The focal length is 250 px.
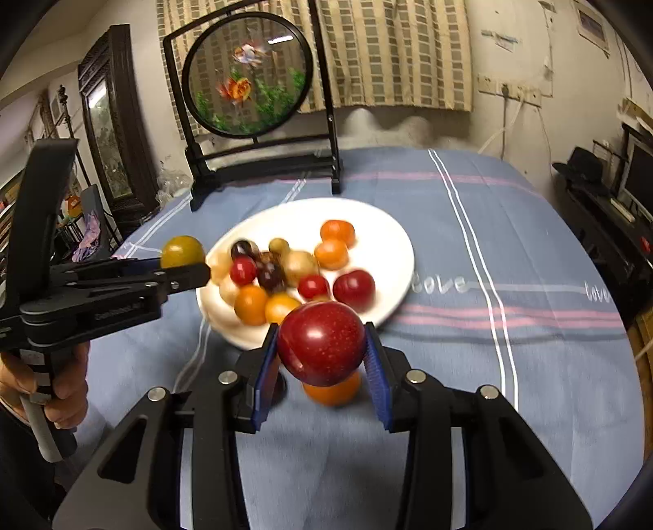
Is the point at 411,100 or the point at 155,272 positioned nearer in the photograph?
the point at 155,272

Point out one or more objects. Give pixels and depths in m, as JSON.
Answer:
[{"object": "red fruit", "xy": [321, 343], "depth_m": 0.090}, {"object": "plate", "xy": [367, 216], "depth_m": 0.335}]

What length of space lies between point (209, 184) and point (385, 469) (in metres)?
0.65

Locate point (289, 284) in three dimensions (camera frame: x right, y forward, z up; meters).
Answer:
(-0.037, 0.273, -0.020)

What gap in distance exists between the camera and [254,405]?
2.57 inches

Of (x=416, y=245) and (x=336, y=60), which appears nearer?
(x=416, y=245)

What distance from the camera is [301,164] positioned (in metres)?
0.51

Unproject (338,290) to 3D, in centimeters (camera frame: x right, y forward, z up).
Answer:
(1.4, 23.4, -2.2)

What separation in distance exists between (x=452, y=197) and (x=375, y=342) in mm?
371

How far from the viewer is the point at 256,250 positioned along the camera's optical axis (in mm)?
314

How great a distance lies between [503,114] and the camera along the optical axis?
2.411 feet

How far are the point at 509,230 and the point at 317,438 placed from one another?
36.0cm

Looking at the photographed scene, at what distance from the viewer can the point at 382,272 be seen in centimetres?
27.8

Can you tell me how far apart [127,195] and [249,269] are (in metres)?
1.71

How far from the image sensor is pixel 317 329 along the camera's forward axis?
9.3 centimetres

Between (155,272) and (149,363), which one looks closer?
(155,272)

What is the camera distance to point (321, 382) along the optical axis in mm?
93

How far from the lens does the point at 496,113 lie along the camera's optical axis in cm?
74.3
